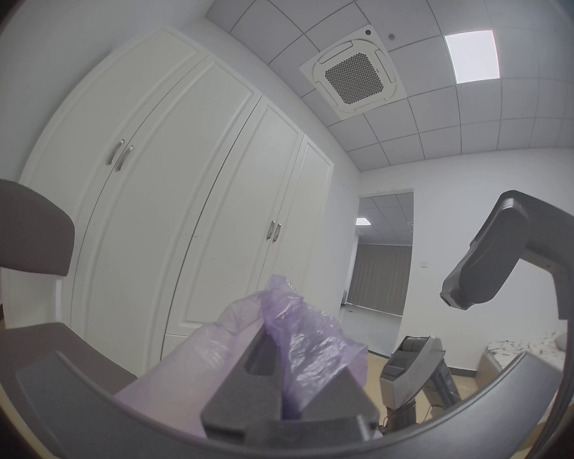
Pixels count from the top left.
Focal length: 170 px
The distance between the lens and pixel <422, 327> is 1.57 metres.
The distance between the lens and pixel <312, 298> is 2.08 metres.
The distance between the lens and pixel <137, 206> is 0.51 metres.
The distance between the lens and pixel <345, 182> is 2.63 metres.
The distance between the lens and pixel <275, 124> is 0.94 metres.
